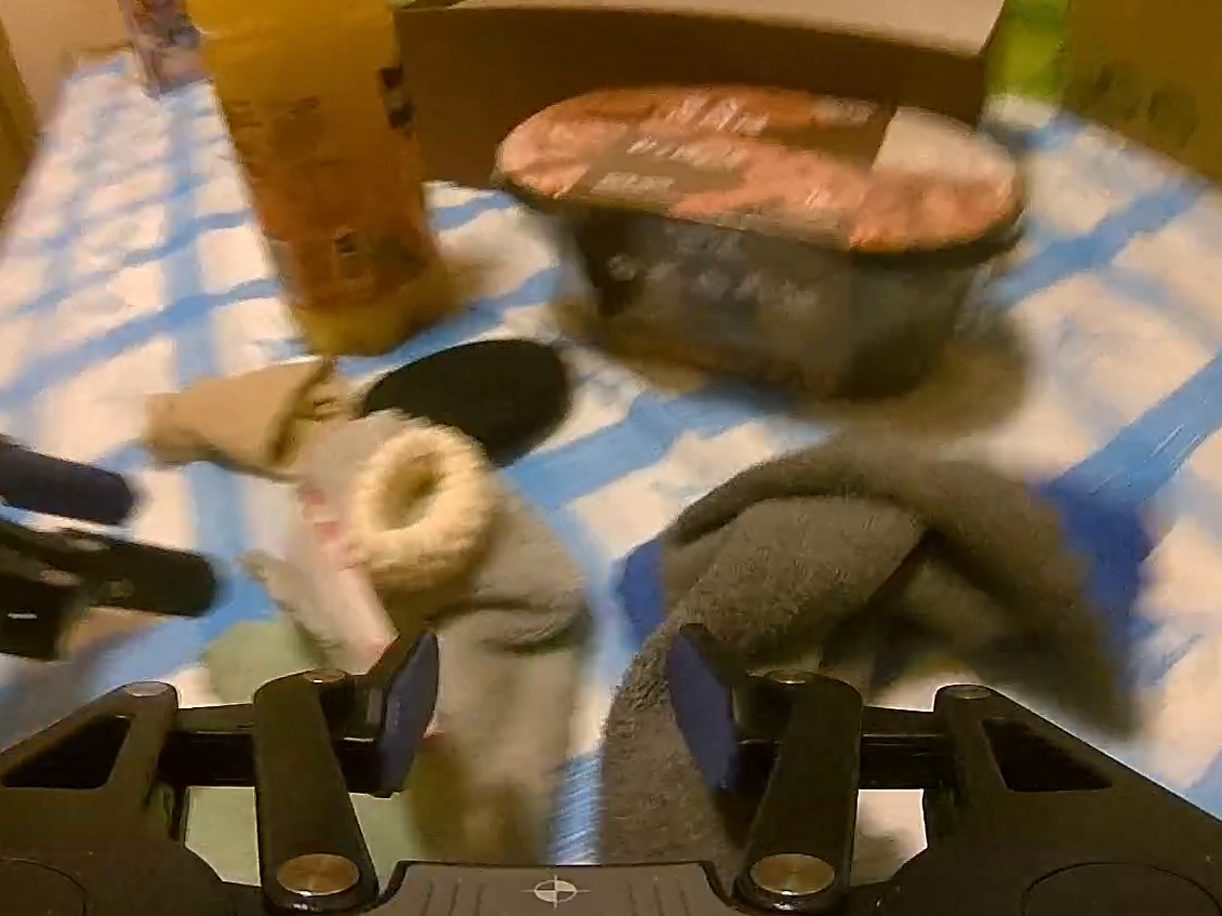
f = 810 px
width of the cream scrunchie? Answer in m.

0.040 metres

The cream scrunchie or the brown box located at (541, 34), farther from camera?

The brown box

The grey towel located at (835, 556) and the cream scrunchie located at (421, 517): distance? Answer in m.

0.111 metres

